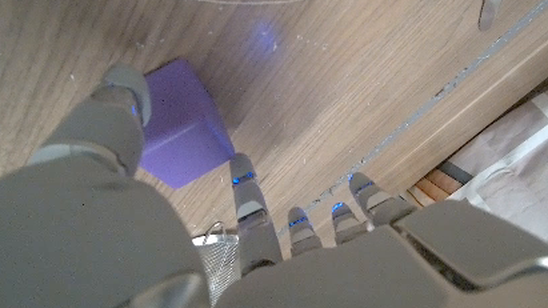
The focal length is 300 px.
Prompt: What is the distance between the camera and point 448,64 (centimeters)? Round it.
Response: I'd estimate 28 cm.

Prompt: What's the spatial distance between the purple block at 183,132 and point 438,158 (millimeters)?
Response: My estimate is 478 mm.

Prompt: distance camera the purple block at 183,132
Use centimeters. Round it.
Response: The camera is 15 cm from the purple block at 183,132.

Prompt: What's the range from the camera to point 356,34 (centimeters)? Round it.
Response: 20 cm, roughly.

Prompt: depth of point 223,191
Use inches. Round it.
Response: Maybe 11 in.

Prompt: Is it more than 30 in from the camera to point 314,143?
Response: No.

